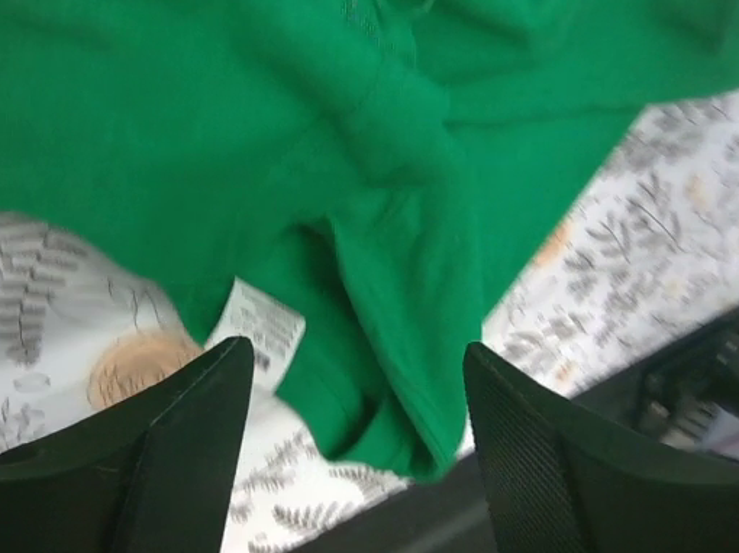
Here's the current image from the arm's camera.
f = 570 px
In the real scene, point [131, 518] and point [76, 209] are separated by 85mm, point to point.
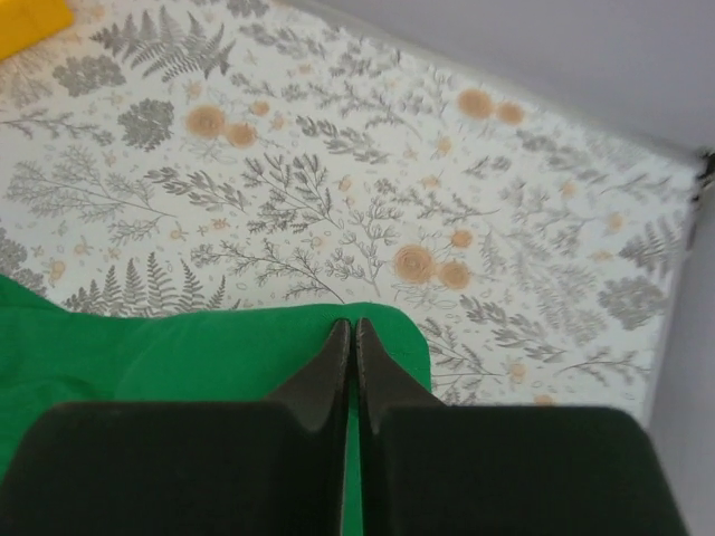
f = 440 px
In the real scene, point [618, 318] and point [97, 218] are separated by 511mm, point to point.
